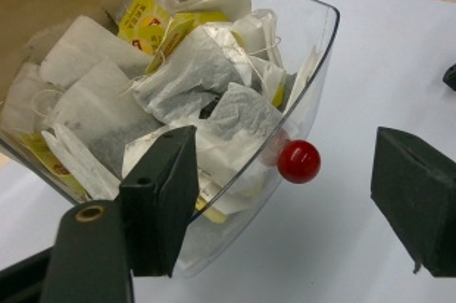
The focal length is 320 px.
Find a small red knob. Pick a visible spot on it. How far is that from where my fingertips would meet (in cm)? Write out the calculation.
Where the fingertips would meet: at (287, 147), depth ≈ 11.4 cm
Small red knob: at (300, 158), depth ≈ 12.1 cm
Forward = object depth - fingertip depth = 12.1 - 11.4 = 0.7 cm
Right of the fingertips ≈ 0.6 cm
Down from the fingertips ≈ 0.4 cm
Straight-line distance = sqrt(forward^2 + right^2 + down^2) = sqrt(0.7^2 + 0.6^2 + 0.4^2) = 1.0 cm
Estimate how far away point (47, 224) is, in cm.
27.0
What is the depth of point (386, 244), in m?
0.214
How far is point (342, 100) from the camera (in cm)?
30.1
